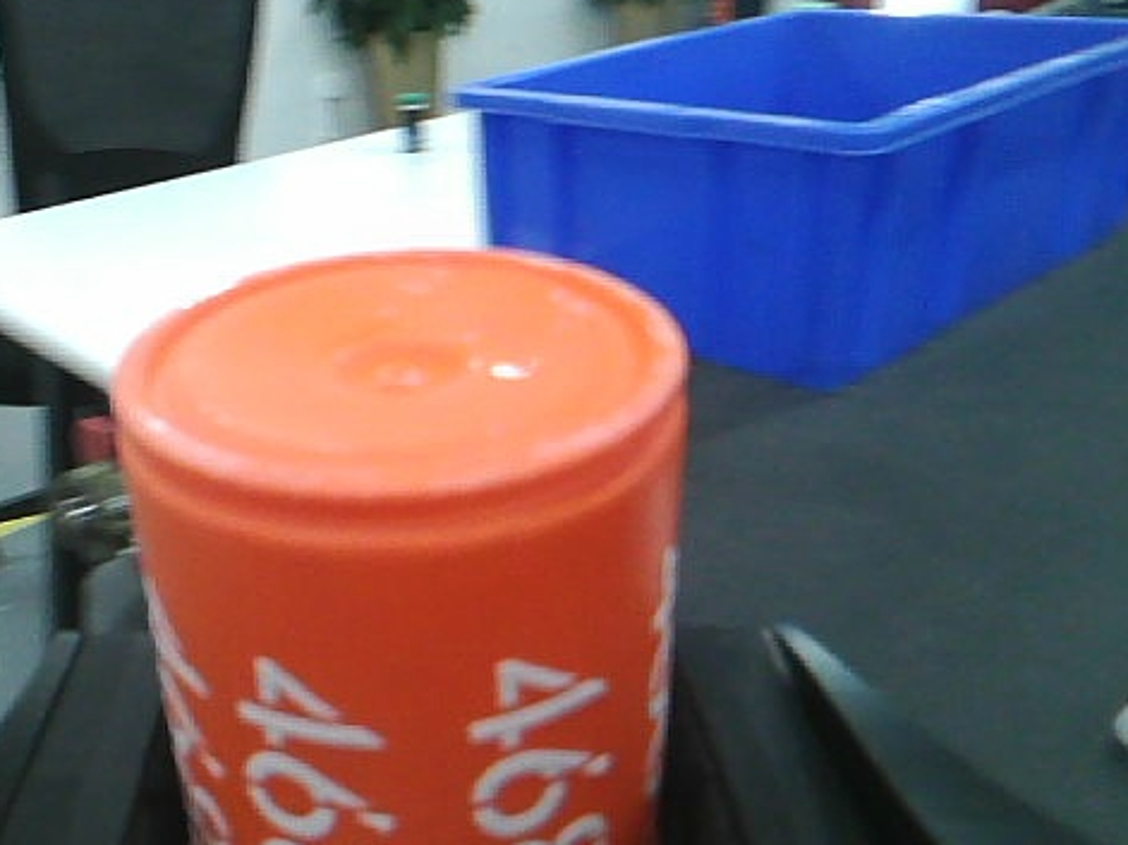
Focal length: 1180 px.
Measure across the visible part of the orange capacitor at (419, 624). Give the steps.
True span ~ 3.9 cm
Endpoints: (152, 624), (671, 624)
Span in the image = 671 - 152 = 519 px
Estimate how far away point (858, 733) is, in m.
0.088
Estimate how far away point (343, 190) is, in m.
1.528
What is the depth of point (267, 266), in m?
1.224
